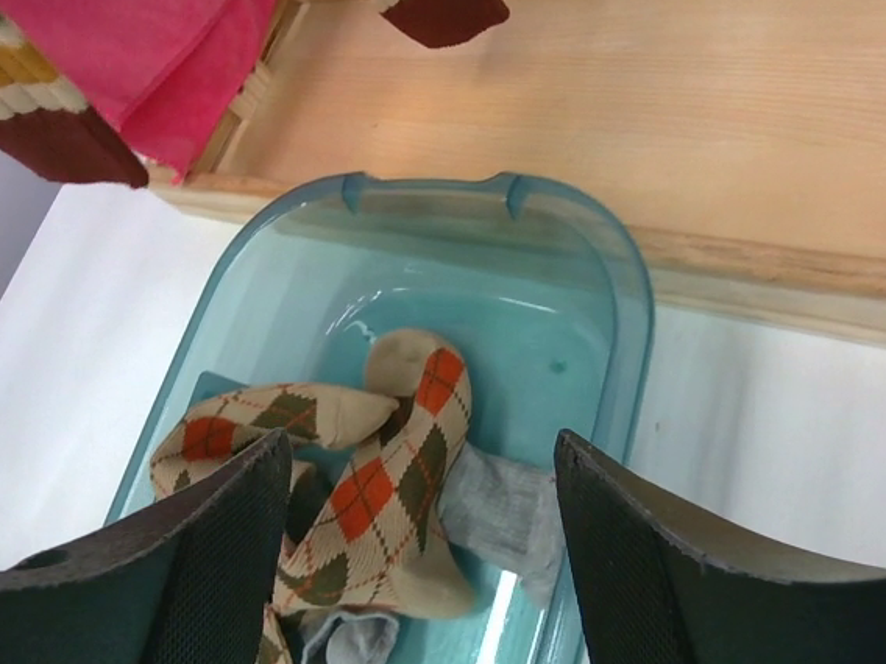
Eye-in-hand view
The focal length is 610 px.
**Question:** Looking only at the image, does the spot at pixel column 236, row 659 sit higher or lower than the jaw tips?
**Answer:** lower

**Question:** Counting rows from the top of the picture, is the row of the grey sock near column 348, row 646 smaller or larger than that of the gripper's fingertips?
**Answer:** larger

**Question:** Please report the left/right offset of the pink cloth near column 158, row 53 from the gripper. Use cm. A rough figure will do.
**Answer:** 19 cm to the left

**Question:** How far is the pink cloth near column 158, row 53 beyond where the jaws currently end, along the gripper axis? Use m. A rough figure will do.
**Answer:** 0.37 m

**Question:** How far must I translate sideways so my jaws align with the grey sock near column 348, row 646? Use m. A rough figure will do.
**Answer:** 0.04 m to the left

